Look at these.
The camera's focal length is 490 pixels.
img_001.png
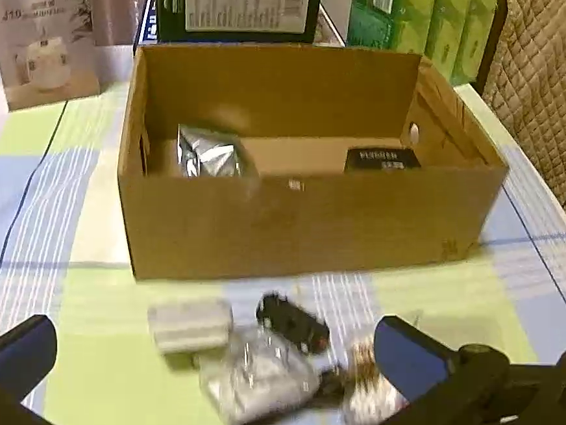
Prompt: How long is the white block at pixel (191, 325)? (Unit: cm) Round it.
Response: 6 cm

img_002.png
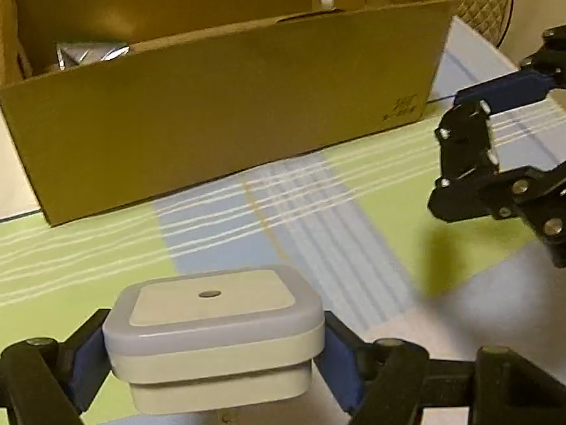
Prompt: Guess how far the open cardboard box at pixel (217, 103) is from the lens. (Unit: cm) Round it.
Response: 31 cm

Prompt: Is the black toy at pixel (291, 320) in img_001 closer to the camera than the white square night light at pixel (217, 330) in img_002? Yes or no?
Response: No

